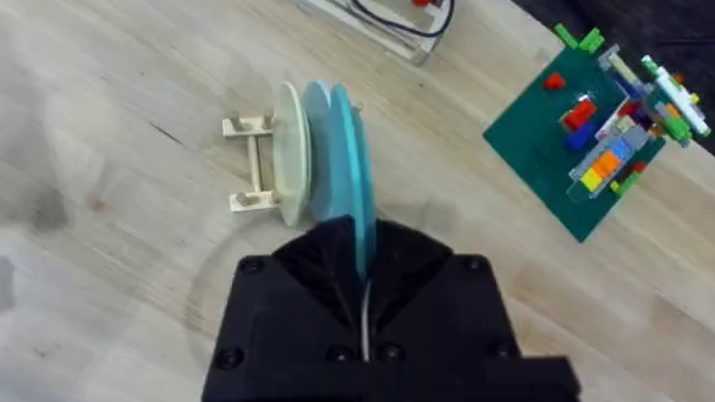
- What's the z-distance of the dish rack located at x=252, y=165 from the camera?
- I'd say 405 mm.
- Estimate the true distance between the dish rack located at x=252, y=165 and the yellow plate located at x=291, y=147.
- Somewhere around 69 mm.
- Measured from the camera, is the yellow plate located at x=291, y=147 farther than the spot at x=477, y=88? Answer yes or no.
- No.
- Tell me how far into the scene the spot at x=542, y=328 sits, measured from the camera.
- 469 mm, roughly.
